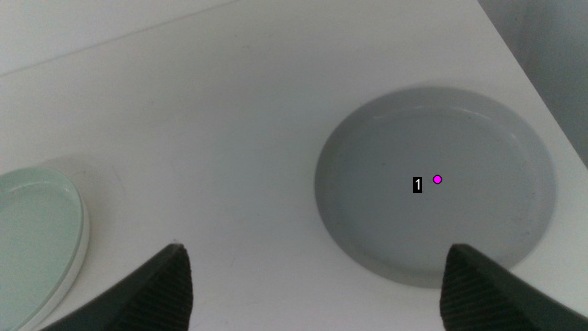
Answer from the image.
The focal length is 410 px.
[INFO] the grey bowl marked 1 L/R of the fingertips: right
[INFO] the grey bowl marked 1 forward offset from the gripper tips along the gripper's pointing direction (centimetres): 23
